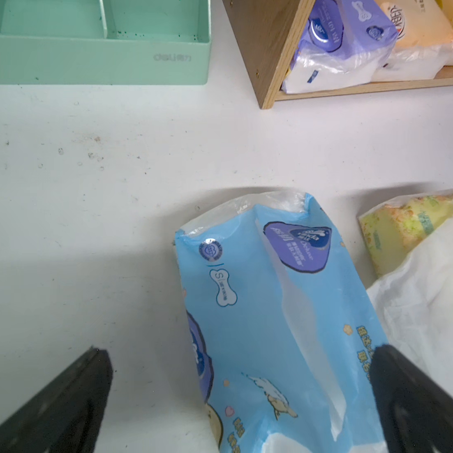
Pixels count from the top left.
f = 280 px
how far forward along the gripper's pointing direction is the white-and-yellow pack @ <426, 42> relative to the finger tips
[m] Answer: About 0.237 m
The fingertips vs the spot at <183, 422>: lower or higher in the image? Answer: Higher
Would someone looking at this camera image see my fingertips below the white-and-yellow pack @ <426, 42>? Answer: Yes
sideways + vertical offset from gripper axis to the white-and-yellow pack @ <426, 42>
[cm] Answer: 17.5 cm to the right, then 9.7 cm up
